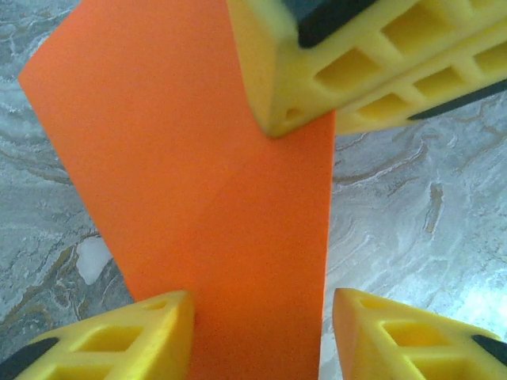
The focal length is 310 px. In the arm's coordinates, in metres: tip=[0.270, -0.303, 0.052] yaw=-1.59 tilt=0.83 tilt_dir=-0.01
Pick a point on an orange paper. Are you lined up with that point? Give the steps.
Orange paper: at (208, 207)
Where the gripper would land if lowered straight down: (261, 307)
Offset right in the picture ~ -0.016 m
Offset up in the picture ~ 0.030 m
Picture right, in the arm's axes = (cos(yaw), sin(yaw)) = (cos(-1.59), sin(-1.59)) = (-0.019, -1.000)
Picture up, in the arm's axes = (-sin(yaw), cos(yaw)) = (1.000, -0.019)
Move = offset right * picture right + offset up * picture up = -0.016 * (-0.019, -1.000) + 0.030 * (1.000, -0.019) = (0.030, 0.015) m
Target = tip + move = (0.270, -0.303) + (0.030, 0.015) = (0.300, -0.288) m
Distance to move = sqrt(0.030**2 + 0.015**2) = 0.034 m
Lined up (within 0.02 m)? 0.034 >= 0.02, so no
